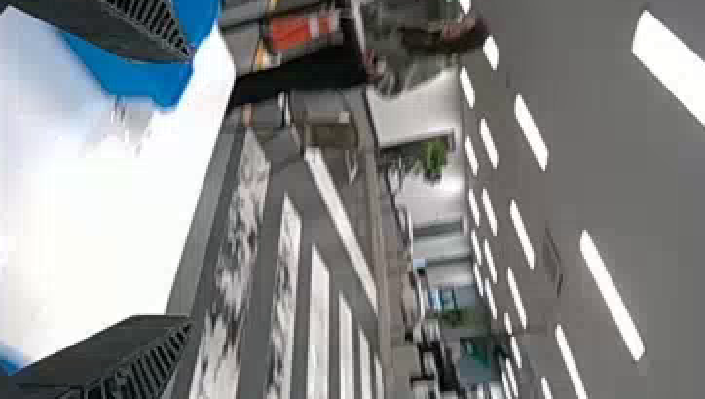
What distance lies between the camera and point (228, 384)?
6.919 ft

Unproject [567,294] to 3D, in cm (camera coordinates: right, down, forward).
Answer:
(257.7, 114.2, 509.7)

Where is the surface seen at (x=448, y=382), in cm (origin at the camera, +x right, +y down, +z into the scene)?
(169.1, 321.4, 750.6)

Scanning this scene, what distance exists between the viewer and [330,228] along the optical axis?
4.826 metres

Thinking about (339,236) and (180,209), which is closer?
(180,209)

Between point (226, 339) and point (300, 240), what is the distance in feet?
5.226

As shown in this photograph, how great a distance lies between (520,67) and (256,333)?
4.611 metres

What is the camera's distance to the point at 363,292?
5.988 m

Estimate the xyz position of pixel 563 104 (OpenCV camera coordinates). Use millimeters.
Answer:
(2189, -992, 4351)

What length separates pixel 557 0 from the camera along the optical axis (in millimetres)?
4065

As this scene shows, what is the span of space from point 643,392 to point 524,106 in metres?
3.368

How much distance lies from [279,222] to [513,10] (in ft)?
13.589

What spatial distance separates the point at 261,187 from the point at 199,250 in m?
1.024

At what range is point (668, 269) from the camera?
3.137 m

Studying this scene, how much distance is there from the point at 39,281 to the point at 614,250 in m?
4.442

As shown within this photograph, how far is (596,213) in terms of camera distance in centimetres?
410.2

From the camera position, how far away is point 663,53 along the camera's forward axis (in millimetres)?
2604

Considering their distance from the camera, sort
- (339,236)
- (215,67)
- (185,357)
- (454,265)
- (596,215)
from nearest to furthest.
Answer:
(215,67), (185,357), (596,215), (339,236), (454,265)

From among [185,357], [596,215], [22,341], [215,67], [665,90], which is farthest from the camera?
[596,215]

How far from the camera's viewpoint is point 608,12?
3.297 metres

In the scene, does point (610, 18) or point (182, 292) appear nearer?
point (182, 292)

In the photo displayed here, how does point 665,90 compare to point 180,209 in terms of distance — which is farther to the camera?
point 665,90

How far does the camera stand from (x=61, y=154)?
424 millimetres
